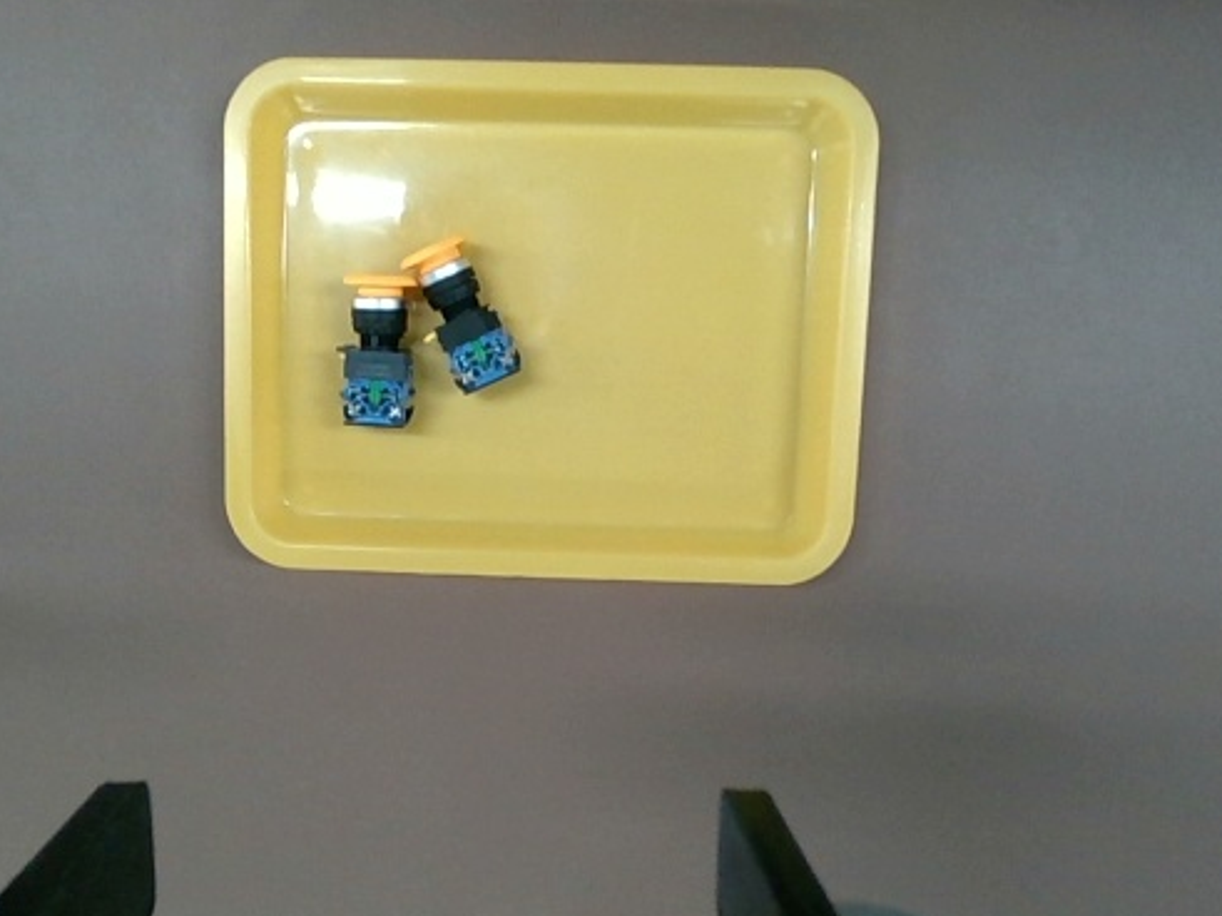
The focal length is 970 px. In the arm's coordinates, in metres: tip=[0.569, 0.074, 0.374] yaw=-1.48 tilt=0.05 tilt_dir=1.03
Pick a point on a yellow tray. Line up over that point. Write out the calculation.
Yellow tray: at (665, 220)
Where the gripper would land: (513, 509)
Offset right in the picture ≈ 0.085 m
Offset up in the picture ≈ 0.157 m
Picture right, in the arm's axes = (cos(yaw), sin(yaw)) = (cos(-1.48), sin(-1.48)) = (0.091, -0.996)
Picture up, in the arm's axes = (-sin(yaw), cos(yaw)) = (0.996, 0.091)
Move = offset right × picture right + offset up × picture up = 0.085 × (0.091, -0.996) + 0.157 × (0.996, 0.091) = (0.164, -0.070) m
New position = tip + move = (0.569, 0.074) + (0.164, -0.070) = (0.733, 0.004) m
Distance to move = √(0.164² + (-0.070)²) = 0.178 m
Lined up already (within 0.02 m)? 0.178 ≥ 0.02, so no
